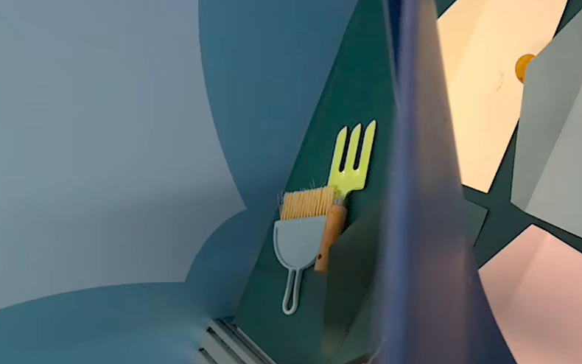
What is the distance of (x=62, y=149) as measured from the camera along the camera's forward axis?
705mm

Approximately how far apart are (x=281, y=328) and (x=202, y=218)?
0.198 m

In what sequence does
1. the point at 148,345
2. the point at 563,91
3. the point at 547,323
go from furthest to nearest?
1. the point at 148,345
2. the point at 563,91
3. the point at 547,323

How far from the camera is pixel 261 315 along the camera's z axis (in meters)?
0.725

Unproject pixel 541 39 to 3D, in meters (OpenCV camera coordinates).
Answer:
(0.253, -0.139, 0.473)

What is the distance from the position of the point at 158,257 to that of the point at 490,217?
1.589ft

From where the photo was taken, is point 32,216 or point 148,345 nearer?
point 32,216

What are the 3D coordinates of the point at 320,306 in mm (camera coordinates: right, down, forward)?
(39, 144, 627)

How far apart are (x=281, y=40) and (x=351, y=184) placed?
243mm

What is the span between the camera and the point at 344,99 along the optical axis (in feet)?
2.394

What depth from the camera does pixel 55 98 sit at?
69.3cm

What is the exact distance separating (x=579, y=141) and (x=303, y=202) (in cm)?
39.6

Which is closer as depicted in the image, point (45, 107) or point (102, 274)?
point (45, 107)

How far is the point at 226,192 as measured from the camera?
2.587ft

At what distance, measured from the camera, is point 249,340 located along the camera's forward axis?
2.395 feet

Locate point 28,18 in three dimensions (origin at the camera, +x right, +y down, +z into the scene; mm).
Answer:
(-262, -158, 670)

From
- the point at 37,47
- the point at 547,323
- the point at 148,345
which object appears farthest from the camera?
the point at 148,345

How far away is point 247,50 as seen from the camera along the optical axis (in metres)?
0.761

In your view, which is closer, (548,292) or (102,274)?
(548,292)

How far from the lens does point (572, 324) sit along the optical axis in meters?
0.354

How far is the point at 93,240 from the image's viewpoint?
73.9 cm

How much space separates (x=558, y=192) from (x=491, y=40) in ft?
0.655

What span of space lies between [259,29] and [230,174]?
194 millimetres
